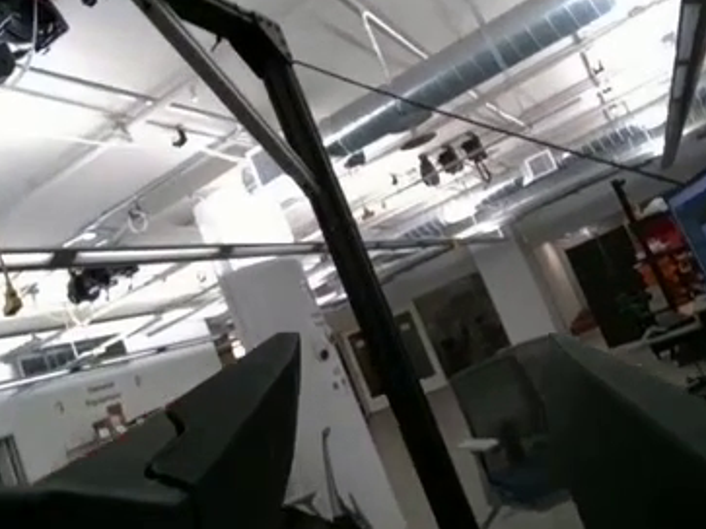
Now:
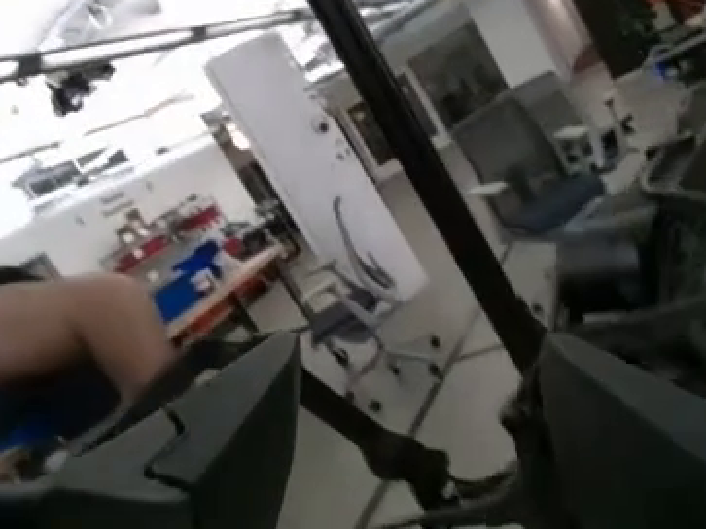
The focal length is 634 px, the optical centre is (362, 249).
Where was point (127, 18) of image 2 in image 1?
[161, 225]
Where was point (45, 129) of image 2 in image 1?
[56, 311]
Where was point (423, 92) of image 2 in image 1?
[424, 332]
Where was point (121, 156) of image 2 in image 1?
[120, 348]
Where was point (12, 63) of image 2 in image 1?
[49, 254]
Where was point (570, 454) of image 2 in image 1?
on the gripper
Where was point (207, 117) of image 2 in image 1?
[211, 322]
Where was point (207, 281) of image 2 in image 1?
hidden
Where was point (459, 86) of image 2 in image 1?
[460, 331]
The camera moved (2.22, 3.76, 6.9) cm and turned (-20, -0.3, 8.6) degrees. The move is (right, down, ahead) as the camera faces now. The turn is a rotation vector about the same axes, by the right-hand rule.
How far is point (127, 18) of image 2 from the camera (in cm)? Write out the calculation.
Match in image 1: (161, 225)
Lens distortion: small
Without the rotation = (161, 225) rotated by (20, 0.3, -8.6) degrees = (132, 26)
Parallax in y = 26 − 18 = 8 px, too small to triangulate
Depth by eye ≈ 421.5 cm
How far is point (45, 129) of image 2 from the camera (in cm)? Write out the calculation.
Match in image 1: (56, 311)
Lens distortion: small
Without the rotation = (56, 311) rotated by (20, 0.3, -8.6) degrees = (52, 133)
Parallax in x = 52 − 45 = 7 px, too small to triangulate
Depth by eye ≈ 505.4 cm
